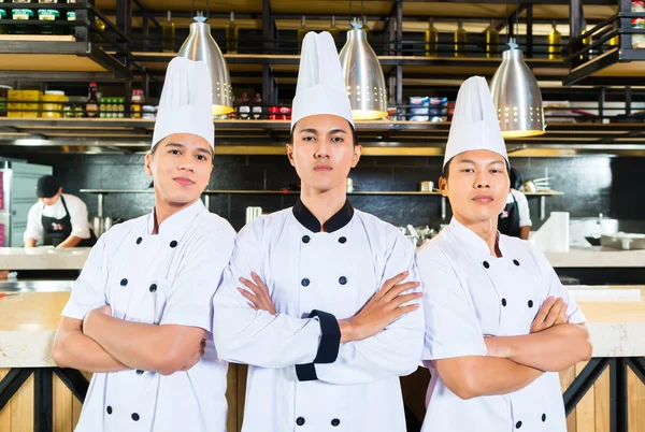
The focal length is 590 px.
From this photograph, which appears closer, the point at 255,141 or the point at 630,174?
the point at 255,141

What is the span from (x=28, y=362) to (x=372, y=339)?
1.08 metres

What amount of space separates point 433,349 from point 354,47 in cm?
148

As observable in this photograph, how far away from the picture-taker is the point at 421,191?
6.00m

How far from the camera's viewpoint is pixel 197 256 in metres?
1.55

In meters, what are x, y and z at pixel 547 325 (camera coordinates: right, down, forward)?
(0.60, 0.29, 1.57)

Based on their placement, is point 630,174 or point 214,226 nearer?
point 214,226

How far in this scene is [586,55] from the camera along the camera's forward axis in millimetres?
2789

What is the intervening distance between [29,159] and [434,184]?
440cm

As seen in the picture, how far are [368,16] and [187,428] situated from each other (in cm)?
367

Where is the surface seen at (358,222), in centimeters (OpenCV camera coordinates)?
(10, 2, 164)

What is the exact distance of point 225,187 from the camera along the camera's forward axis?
6227 millimetres

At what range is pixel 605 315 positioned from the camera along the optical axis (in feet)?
6.56

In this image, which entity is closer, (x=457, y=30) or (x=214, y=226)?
(x=214, y=226)

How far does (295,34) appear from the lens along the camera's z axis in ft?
18.0

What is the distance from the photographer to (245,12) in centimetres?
454

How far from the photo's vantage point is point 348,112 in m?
1.63

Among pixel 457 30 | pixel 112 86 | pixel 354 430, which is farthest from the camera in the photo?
pixel 112 86

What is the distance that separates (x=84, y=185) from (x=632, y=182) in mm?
6006

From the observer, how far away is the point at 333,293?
152 cm

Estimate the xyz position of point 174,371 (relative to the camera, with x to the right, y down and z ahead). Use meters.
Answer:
(-0.37, 0.39, 1.46)

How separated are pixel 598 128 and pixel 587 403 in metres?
3.01

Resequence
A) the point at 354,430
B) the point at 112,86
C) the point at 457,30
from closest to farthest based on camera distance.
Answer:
the point at 354,430, the point at 457,30, the point at 112,86
